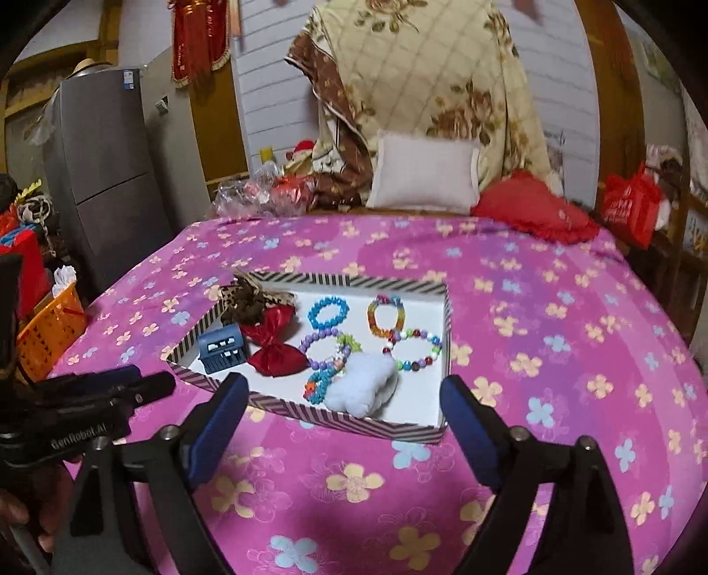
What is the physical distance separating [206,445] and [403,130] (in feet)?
3.92

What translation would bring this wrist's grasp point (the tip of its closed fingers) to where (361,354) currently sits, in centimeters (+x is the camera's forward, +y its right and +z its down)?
(13.6, 1.9, 1.5)

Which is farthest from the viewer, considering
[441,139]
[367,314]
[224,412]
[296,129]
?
[296,129]

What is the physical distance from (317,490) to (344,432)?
65mm

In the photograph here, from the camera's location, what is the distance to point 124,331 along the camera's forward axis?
426 millimetres

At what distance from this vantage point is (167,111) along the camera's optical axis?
3.837 feet

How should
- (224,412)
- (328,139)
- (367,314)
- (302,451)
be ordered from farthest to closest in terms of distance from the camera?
1. (328,139)
2. (367,314)
3. (302,451)
4. (224,412)

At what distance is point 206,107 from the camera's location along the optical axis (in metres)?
1.08

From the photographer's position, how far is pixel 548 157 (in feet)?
2.24

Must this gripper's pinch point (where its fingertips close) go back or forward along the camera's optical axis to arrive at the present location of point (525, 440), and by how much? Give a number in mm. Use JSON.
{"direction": "back", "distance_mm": 65}

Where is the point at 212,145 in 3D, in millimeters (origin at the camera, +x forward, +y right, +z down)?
(1222, -735, -894)

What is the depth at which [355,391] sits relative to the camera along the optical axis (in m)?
0.22

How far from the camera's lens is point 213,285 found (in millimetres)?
530

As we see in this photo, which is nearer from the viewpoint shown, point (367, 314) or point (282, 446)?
point (282, 446)

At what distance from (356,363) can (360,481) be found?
0.363 feet

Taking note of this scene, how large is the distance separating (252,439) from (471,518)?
0.22 metres

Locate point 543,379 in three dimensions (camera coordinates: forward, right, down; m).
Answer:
(0.245, 0.237, 0.090)

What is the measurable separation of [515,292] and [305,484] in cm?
41.6

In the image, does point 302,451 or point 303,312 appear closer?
point 302,451

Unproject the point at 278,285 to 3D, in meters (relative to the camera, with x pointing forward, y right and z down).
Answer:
(0.462, -0.110, -0.029)

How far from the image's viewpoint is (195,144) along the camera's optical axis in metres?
1.27

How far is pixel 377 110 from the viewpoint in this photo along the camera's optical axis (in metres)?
0.90

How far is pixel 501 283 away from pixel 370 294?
0.770 feet

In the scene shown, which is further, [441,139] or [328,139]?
[328,139]

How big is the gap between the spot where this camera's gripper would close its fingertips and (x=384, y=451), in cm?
14.0

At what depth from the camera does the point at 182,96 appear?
43.36 inches

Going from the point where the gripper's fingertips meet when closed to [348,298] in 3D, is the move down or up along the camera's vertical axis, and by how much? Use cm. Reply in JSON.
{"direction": "up", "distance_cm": 4.3}
